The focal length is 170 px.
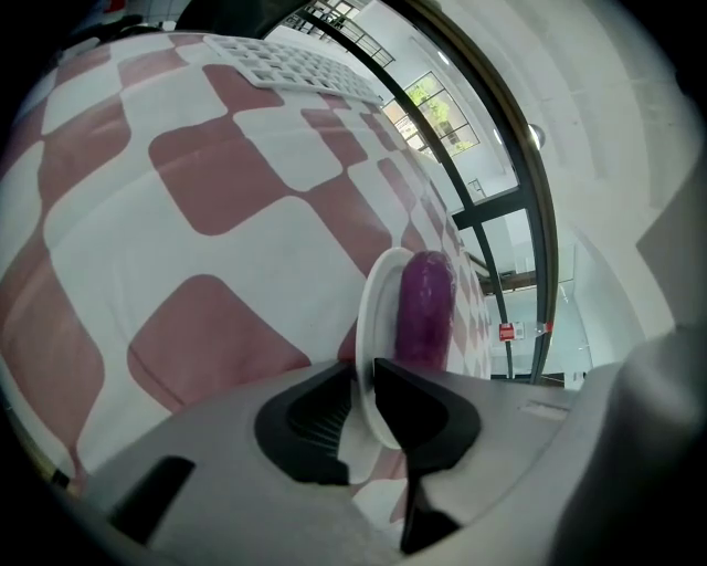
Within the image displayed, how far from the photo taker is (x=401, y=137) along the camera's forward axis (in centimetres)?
30.1

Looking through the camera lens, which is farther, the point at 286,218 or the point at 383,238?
the point at 383,238

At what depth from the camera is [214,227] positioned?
0.066m

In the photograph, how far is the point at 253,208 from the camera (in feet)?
0.266

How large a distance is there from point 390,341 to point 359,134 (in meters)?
0.252

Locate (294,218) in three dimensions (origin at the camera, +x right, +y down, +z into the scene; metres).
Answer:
(-0.038, -0.040, 0.098)

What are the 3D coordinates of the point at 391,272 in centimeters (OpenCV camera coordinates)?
(3.2, -0.8, 14.7)

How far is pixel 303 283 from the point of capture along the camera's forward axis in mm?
94

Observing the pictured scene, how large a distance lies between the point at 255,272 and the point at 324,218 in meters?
0.062

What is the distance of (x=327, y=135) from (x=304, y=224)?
0.118 meters

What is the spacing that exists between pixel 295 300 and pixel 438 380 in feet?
0.278

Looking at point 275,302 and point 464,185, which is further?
point 464,185

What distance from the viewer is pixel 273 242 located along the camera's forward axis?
86mm

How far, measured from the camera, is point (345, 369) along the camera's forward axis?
0.319 ft

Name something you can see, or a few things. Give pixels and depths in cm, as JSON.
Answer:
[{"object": "eggplant", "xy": [425, 305], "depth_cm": 12.7}, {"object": "plate", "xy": [380, 322], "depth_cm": 13.3}]

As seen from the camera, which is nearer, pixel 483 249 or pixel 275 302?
pixel 275 302

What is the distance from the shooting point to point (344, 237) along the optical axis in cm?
12.3

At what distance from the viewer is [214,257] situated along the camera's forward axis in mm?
65
